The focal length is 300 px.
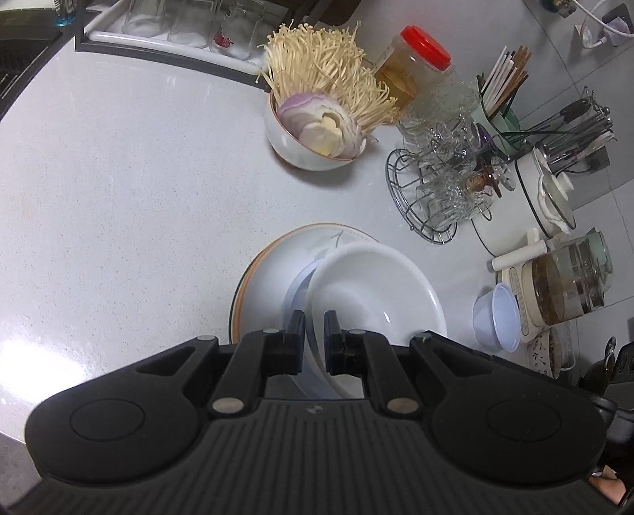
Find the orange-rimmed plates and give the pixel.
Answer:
[278,258]

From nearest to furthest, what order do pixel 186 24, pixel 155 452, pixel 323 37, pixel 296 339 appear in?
pixel 155 452, pixel 296 339, pixel 323 37, pixel 186 24

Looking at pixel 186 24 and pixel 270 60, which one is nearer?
pixel 270 60

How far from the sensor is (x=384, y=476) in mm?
39

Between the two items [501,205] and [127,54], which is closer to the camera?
[127,54]

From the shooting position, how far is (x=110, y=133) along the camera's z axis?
22.5 centimetres

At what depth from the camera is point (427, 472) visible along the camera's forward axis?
39 mm

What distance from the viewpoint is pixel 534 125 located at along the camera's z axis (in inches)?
19.85

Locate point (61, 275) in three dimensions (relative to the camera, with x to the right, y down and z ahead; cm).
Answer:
(-19.7, 2.0, 16.6)

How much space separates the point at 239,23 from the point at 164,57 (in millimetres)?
106

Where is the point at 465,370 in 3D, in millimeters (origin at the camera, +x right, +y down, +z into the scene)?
(46, 37, 78)

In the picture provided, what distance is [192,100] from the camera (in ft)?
0.949

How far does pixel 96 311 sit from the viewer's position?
6.95 inches

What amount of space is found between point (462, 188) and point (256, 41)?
340 mm

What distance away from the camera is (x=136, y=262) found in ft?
0.684

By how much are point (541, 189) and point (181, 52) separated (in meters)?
0.580

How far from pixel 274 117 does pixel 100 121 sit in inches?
7.26

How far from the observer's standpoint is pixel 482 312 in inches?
15.98
